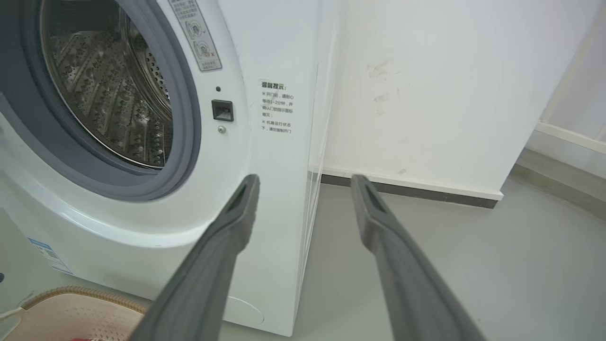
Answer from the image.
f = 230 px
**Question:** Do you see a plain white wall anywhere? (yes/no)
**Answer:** Yes

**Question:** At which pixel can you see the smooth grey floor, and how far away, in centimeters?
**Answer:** (x=473, y=265), 66.9 cm

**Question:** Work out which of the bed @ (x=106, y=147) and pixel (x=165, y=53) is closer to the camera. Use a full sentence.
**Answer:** No bed in view, so I can't say.

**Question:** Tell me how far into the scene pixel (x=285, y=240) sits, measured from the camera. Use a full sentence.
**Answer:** Relative to the camera, pixel (x=285, y=240) sits at a depth of 31.4 cm.

